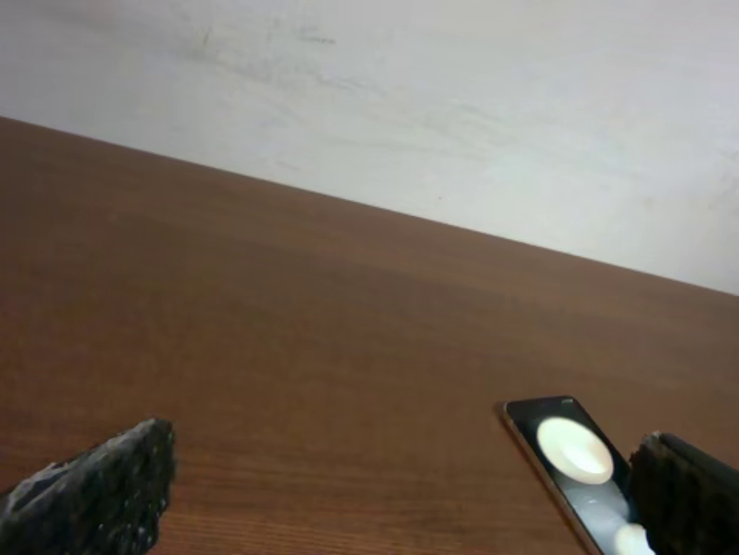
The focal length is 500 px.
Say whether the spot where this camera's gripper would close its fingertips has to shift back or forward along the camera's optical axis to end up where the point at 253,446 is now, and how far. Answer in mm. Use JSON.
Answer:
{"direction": "forward", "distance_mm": 202}

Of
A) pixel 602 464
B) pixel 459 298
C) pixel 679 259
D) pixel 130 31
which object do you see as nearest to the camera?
pixel 602 464

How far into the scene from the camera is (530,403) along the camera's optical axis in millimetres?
375

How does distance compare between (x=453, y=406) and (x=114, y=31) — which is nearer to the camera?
(x=453, y=406)

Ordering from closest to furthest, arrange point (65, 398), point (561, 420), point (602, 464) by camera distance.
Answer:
point (65, 398) < point (602, 464) < point (561, 420)

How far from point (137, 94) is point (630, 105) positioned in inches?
21.97

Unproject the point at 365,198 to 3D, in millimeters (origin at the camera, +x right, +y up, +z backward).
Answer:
(-3, 98, -624)

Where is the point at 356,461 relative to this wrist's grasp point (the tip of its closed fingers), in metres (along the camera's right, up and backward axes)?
(-0.015, -0.077, -0.208)

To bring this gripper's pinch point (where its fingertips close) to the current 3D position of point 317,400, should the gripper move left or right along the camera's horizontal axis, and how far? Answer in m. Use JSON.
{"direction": "left", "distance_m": 0.041}

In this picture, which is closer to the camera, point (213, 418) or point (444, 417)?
point (213, 418)

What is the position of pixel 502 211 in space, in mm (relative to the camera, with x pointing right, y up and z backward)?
(172, 84, -630)

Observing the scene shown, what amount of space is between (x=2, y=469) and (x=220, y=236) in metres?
0.27

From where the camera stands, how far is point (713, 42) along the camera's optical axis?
523 millimetres

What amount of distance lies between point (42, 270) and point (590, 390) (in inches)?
17.38

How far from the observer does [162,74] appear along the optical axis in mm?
557

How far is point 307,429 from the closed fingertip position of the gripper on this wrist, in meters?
0.23

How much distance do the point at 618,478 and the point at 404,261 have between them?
0.944ft

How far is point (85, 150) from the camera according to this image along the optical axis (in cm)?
56.4

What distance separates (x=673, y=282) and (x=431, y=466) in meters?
0.54

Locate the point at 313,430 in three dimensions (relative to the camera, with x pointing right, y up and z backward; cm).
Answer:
(-3.4, -9.6, -31.6)

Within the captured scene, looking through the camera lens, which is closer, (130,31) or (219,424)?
(219,424)

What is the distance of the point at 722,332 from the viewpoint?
0.57 metres

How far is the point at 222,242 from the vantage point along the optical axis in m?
0.47

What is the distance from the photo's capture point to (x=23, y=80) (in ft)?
1.85

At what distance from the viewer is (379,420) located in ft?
1.10

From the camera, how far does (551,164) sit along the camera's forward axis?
23.54 inches

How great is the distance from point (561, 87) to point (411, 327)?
0.34 meters
